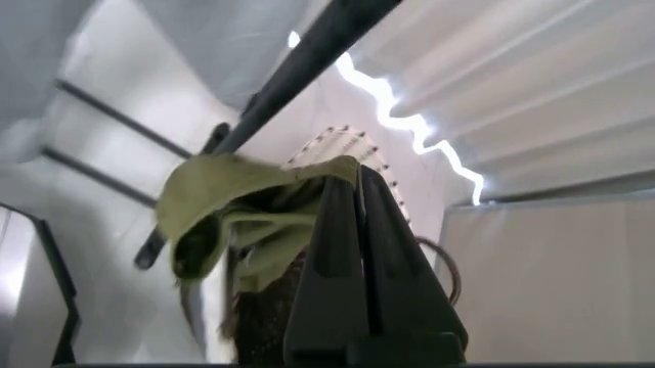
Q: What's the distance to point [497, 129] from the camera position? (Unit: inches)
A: Estimated at 43.4 in.
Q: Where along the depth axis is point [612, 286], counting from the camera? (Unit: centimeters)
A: The depth is 81.7 cm.
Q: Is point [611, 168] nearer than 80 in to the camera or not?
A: yes
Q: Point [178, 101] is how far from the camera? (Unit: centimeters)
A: Somewhere near 84.6 cm.
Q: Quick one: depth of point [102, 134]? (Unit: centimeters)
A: 74.6 cm or so.
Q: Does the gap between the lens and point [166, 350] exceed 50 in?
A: no
